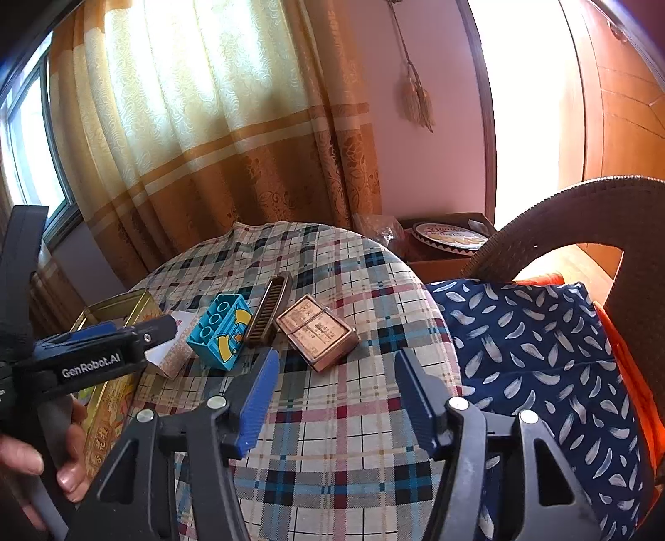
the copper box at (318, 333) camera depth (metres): 0.198
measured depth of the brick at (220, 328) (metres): 0.199
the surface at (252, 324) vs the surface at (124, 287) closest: surface at (252, 324)
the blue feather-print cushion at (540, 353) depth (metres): 0.201
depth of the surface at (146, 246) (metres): 0.665
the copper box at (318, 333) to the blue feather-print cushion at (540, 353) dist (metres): 0.235
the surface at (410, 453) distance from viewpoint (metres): 0.120
